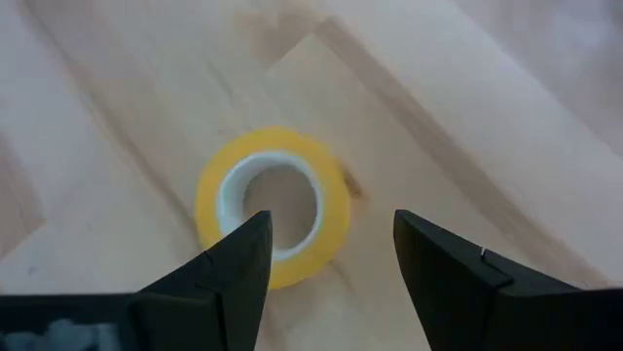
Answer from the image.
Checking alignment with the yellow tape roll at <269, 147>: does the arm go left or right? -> Left.
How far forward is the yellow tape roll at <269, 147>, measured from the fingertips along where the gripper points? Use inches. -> 1.2 inches.
